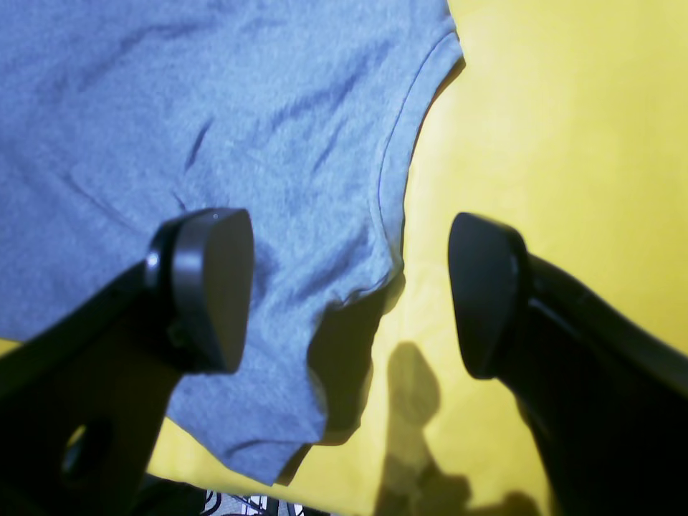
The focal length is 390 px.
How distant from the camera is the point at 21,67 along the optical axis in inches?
13.81

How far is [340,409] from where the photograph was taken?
23.7 centimetres

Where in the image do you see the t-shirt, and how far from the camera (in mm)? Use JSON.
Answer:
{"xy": [102, 129], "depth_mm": 321}

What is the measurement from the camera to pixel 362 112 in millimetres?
286

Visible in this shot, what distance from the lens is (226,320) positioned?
0.292ft

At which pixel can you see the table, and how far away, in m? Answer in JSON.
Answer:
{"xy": [567, 144], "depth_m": 0.257}

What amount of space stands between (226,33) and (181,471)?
330mm

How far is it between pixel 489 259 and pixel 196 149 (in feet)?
0.900

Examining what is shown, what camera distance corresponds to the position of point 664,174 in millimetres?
241

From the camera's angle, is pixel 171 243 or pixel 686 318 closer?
pixel 171 243

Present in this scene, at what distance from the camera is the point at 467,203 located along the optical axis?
0.848ft

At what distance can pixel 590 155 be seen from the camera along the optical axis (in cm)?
25.2

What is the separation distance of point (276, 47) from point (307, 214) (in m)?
0.149

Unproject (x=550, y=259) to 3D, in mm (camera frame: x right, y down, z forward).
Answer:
(127, 1, 240)

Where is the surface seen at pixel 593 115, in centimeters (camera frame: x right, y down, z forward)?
(16.6, -9.5, 25.9)

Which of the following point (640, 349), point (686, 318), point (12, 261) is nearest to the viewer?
point (640, 349)

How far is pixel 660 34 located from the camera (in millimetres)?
266

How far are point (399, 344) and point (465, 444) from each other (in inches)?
2.60

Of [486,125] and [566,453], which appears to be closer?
[566,453]
